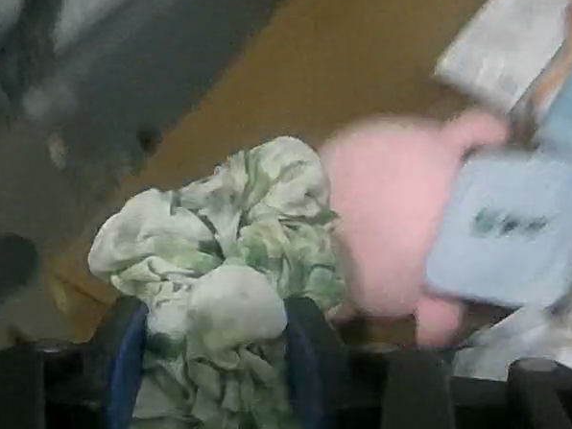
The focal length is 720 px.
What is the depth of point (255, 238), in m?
0.142
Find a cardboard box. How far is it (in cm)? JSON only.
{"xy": [354, 44], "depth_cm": 38.2}
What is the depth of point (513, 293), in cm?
26.6
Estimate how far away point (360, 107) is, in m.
0.398
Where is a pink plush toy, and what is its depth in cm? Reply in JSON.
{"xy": [392, 170], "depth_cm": 33.5}
